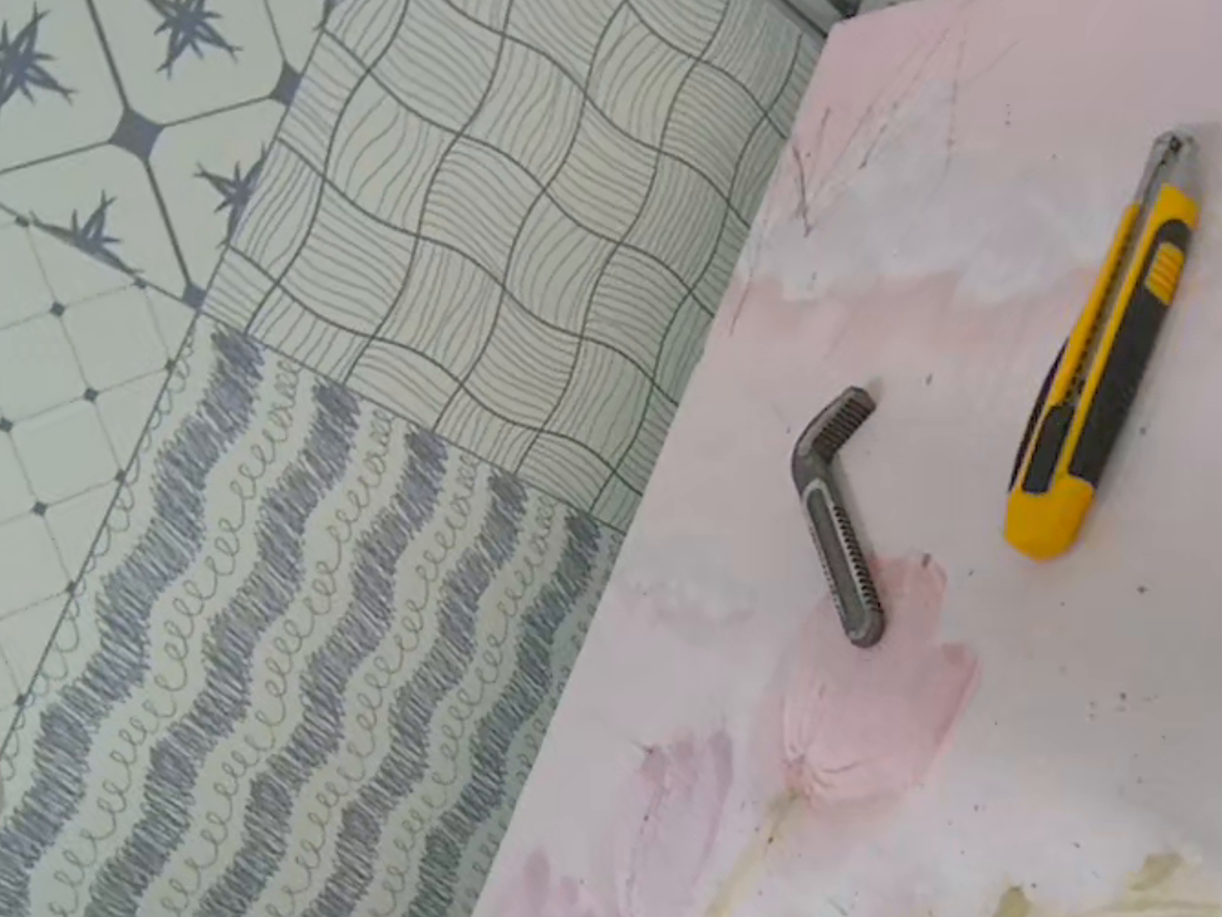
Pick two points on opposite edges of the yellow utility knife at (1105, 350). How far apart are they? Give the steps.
Actual size ~ 15.4 cm
Edge pixels: (1024, 552), (1190, 143)
Apparent size = sqrt((1190 - 1024)**2 + (552 - 143)**2) = 441 px
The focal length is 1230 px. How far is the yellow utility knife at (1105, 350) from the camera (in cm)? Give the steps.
Distance from the camera = focal length * actual size / apparent size = 1230 * 15.4 / 441 = 43.0 cm
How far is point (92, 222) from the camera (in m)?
0.60
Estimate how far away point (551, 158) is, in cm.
71.3
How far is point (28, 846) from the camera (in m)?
0.64
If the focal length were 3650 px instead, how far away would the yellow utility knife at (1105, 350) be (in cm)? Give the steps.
Distance from the camera = focal length * actual size / apparent size = 3650 * 15.4 / 441 = 127.5 cm
